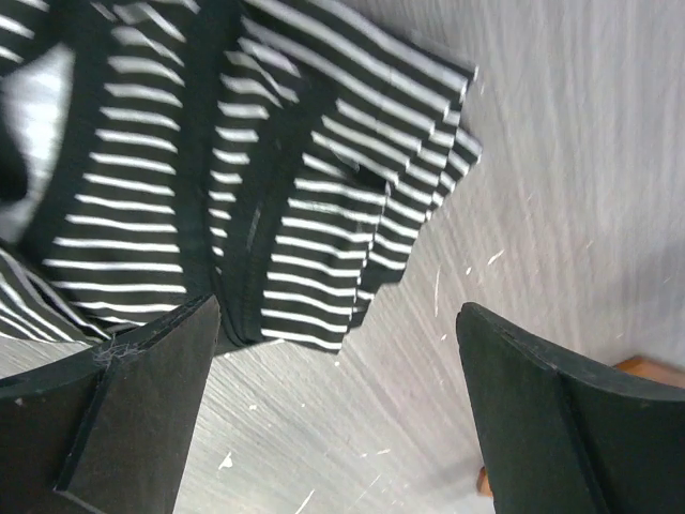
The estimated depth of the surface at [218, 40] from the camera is 5 in.
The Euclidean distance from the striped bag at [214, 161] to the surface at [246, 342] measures 4 in.
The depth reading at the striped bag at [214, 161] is 6 in.
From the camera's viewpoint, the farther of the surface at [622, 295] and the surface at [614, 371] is the surface at [622, 295].
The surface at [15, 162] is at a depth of 6 in.
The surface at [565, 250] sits 10 in from the camera.
